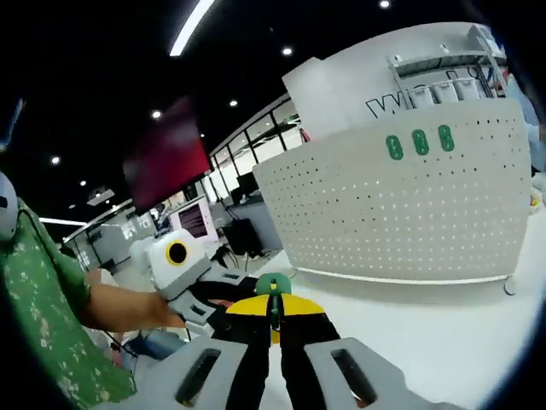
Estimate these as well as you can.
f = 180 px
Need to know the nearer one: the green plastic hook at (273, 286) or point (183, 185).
The green plastic hook at (273, 286).
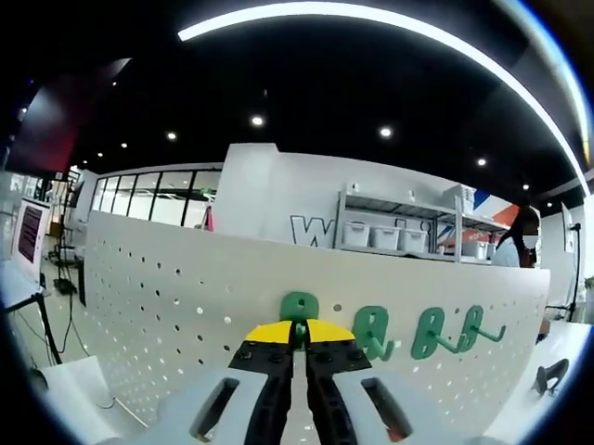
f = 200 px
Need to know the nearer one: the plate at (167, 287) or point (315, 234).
The plate at (167, 287).
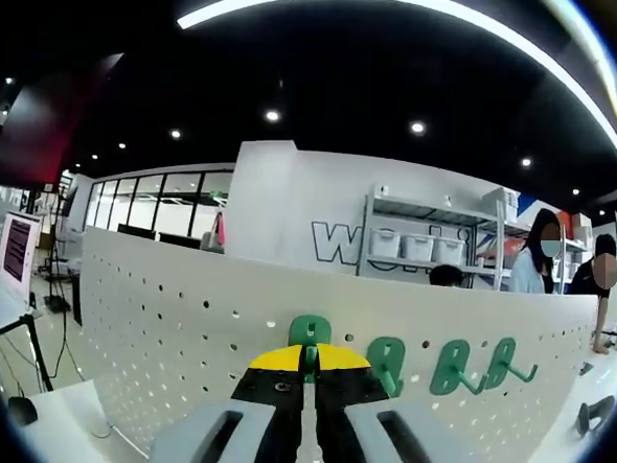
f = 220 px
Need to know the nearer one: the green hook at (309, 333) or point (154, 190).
The green hook at (309, 333).
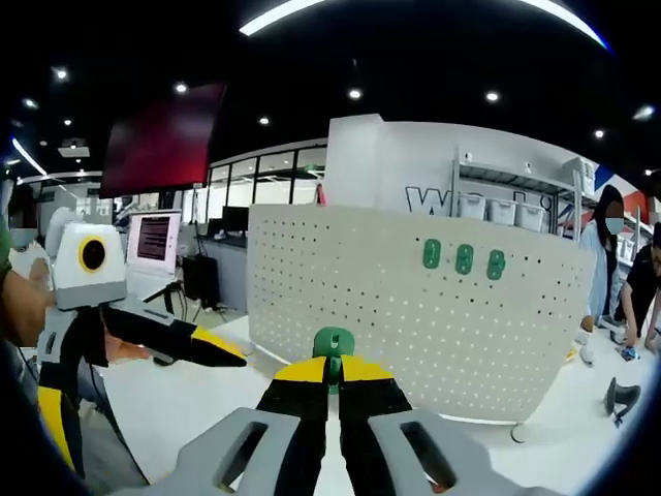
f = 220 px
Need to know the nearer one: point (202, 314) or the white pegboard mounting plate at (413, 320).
The white pegboard mounting plate at (413, 320).
